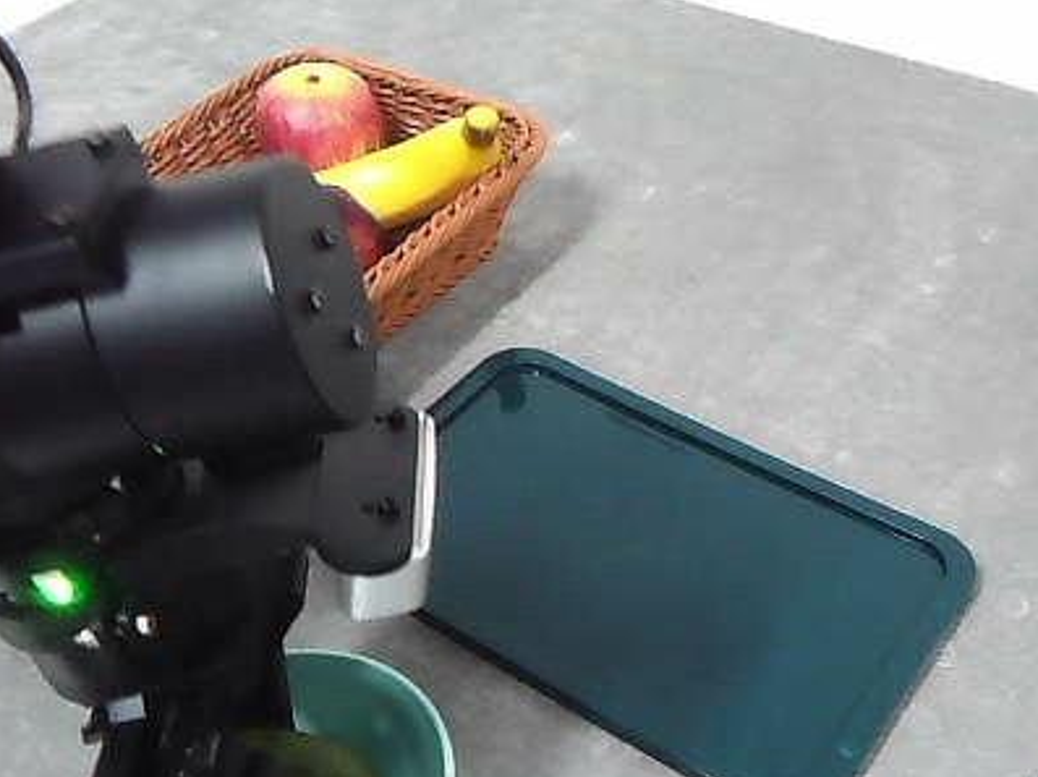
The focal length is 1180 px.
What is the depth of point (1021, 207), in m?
0.692
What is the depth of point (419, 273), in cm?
59.9
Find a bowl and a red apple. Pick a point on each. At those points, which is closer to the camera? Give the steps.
Bowl: at (359, 702), depth ≈ 42.2 cm
Red apple: at (315, 108), depth ≈ 66.4 cm
Comparison: 42.2 < 66.4
Closer: bowl
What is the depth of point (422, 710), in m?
0.407
